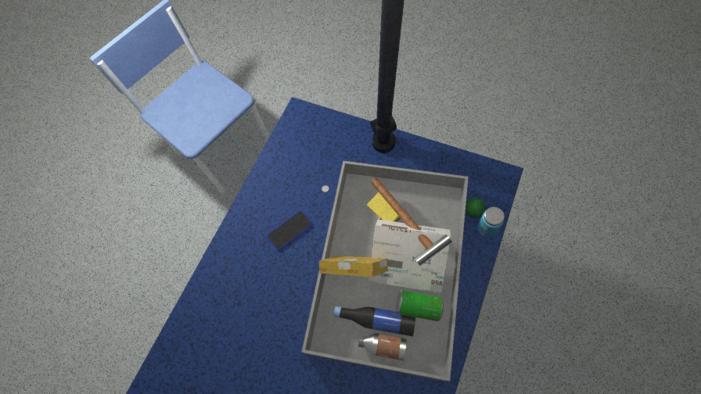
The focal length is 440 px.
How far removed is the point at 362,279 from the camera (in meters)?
1.34

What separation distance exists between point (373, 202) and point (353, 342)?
0.43 meters

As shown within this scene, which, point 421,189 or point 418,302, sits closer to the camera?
point 418,302

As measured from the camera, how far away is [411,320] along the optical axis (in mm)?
1225

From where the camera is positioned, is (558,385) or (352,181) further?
(558,385)

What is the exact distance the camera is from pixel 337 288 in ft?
4.39

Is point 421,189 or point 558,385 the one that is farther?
point 558,385

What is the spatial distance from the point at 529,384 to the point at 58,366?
2.24m

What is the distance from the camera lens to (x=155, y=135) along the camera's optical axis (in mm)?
2680

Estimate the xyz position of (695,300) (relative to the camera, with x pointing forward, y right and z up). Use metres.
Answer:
(2.053, 1.611, -0.483)

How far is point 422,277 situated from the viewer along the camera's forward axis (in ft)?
4.14

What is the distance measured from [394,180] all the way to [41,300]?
2.04m

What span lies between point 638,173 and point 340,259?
189.5 centimetres

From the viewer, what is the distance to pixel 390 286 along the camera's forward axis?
1.33m

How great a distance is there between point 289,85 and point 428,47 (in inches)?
35.95

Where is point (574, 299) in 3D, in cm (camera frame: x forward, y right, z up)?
(209.8, 106.8, -49.0)

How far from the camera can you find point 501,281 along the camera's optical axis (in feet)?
7.09

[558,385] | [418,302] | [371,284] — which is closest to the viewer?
[418,302]

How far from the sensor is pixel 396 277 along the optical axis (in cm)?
127.5

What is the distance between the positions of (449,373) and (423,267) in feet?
0.93

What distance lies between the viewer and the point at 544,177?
2.37m

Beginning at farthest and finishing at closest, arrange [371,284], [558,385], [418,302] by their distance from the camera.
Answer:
[558,385]
[371,284]
[418,302]

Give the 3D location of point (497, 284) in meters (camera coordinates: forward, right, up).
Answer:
(2.157, 0.718, -0.427)
